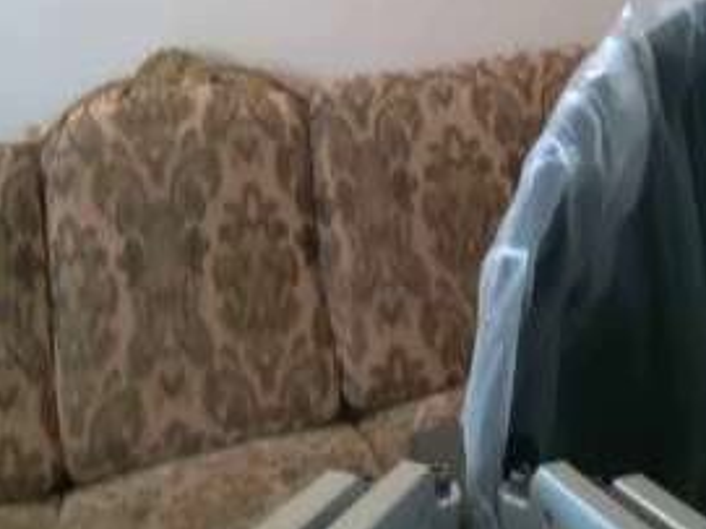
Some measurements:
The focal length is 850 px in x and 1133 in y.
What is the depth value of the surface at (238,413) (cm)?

Somewhere near 166.8 centimeters.

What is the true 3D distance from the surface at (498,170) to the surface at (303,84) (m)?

I get 0.515 meters.

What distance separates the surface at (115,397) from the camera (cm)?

About 164.4 centimeters.

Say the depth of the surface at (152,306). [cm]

Around 166.4 centimeters.

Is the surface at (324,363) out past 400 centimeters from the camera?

no

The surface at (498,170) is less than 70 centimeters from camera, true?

no

